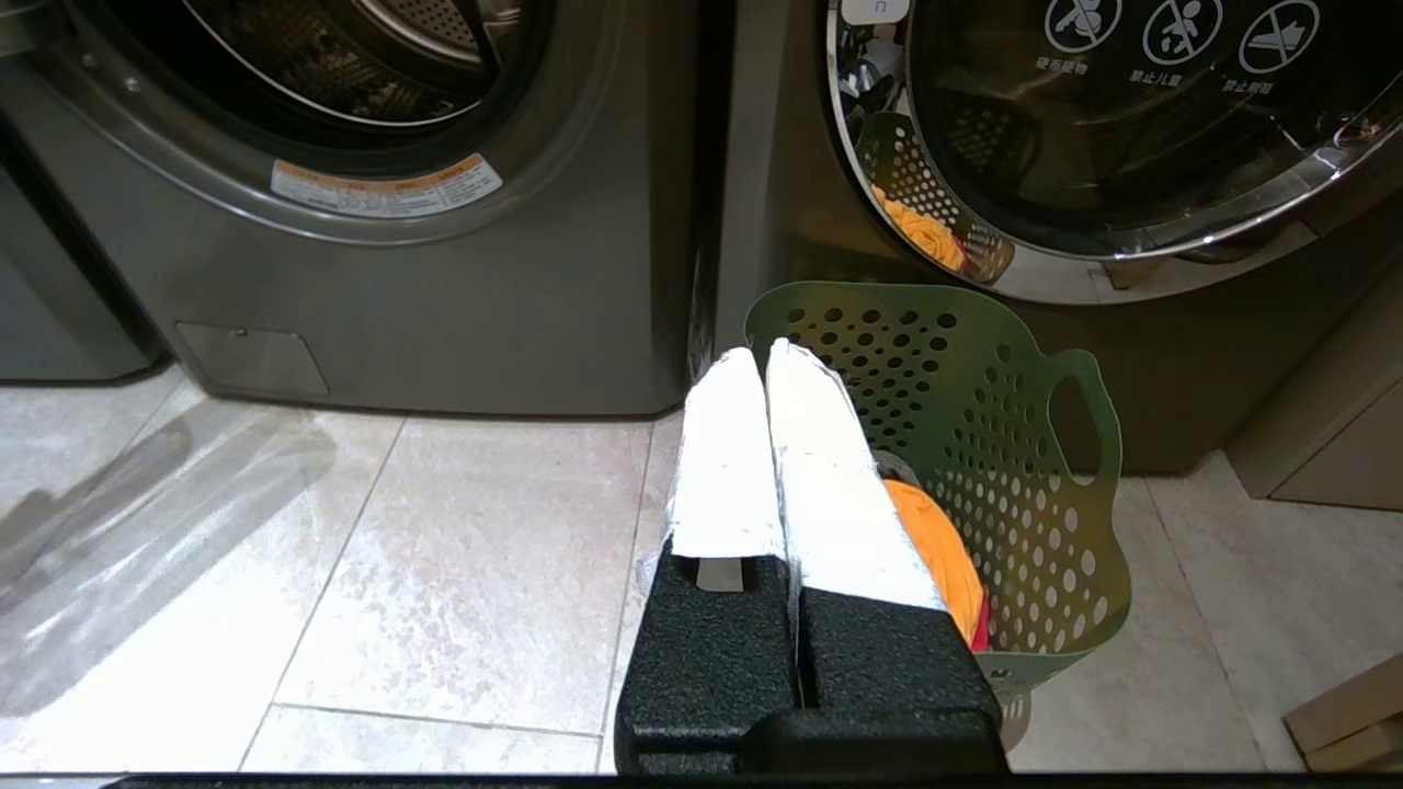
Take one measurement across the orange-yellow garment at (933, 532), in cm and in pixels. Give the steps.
Real size ≈ 14.9 cm
Edge pixels: (908, 484), (978, 619)
Size in pixels = √((978 − 908)² + (619 − 484)²) = 152 px
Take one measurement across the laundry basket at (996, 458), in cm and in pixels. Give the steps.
Real size ≈ 37.6 cm
Edge pixels: (871, 284), (1118, 629)
Size in pixels = √((1118 − 871)² + (629 − 284)²) = 424 px
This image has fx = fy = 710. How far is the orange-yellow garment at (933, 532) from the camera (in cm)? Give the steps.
Distance from the camera = focal length × real size ÷ size in pixels = 710 × 14.9 ÷ 152 = 69.6 cm
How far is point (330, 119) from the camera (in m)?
0.778
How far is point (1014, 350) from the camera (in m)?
0.694
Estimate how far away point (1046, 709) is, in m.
0.745
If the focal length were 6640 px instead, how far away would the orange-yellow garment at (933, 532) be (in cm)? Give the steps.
Distance from the camera = focal length × real size ÷ size in pixels = 6640 × 14.9 ÷ 152 = 650.9 cm
